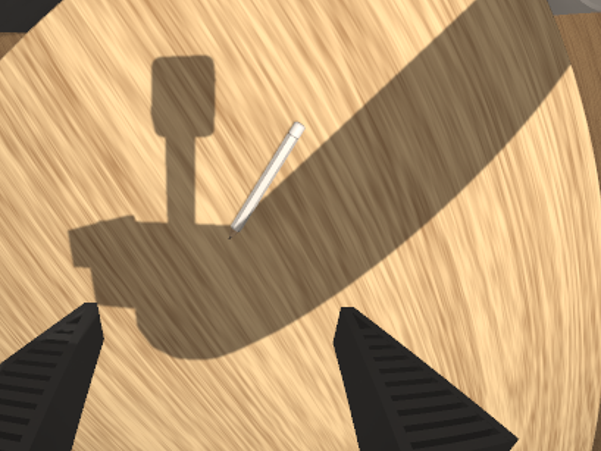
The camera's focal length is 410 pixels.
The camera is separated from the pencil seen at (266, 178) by 268 millimetres.
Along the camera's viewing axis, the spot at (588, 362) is 353 millimetres out.
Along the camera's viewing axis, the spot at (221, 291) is 309 millimetres out.
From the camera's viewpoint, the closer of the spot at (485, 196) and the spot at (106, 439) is the spot at (485, 196).
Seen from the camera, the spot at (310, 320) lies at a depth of 320 millimetres.
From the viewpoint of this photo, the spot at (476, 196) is 284 millimetres away.
